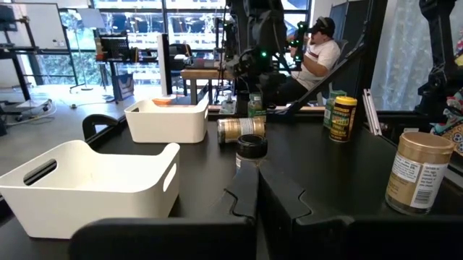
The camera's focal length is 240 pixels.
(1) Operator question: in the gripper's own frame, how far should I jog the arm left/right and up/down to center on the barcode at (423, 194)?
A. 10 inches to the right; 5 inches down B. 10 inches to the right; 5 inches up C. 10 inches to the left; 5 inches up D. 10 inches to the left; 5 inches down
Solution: A
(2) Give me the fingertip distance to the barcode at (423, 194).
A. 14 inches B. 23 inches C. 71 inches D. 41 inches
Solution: A
